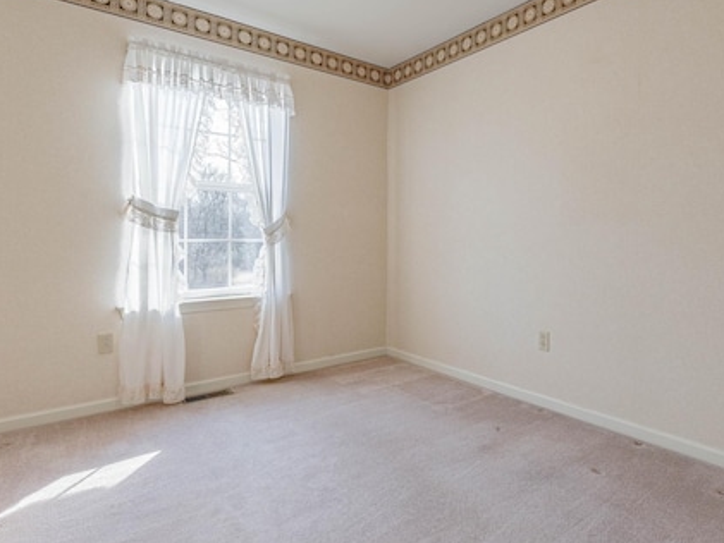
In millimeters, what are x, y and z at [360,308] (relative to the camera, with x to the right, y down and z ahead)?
(16, 319, 4153)

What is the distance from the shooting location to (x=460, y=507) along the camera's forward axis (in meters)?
1.90

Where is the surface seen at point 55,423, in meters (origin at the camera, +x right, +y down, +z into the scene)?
(-1.74, 0.87, 3.03)

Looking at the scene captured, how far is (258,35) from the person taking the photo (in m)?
3.46

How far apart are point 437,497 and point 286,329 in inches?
79.1

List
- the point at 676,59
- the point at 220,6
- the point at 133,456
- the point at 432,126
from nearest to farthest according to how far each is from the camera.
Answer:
the point at 676,59, the point at 133,456, the point at 220,6, the point at 432,126

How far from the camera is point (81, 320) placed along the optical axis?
307 cm

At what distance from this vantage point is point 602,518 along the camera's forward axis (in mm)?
1747

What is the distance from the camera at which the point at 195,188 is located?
3413mm

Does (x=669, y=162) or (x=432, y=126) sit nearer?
(x=669, y=162)

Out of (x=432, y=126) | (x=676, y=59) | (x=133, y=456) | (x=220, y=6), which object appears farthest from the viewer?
(x=432, y=126)

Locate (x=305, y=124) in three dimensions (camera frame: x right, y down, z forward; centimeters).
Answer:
(-44, -121, 374)

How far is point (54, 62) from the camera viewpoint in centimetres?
288

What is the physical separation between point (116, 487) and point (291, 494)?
79 centimetres

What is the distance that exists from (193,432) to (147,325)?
0.79m

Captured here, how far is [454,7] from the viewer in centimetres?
292

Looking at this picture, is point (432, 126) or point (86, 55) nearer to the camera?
point (86, 55)

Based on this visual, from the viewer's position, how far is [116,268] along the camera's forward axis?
10.3ft

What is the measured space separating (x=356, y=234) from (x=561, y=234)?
1.90m

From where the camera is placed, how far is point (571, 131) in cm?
259

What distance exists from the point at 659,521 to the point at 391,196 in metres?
3.15

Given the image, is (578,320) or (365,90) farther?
(365,90)

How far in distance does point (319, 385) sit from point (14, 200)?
2.16 meters
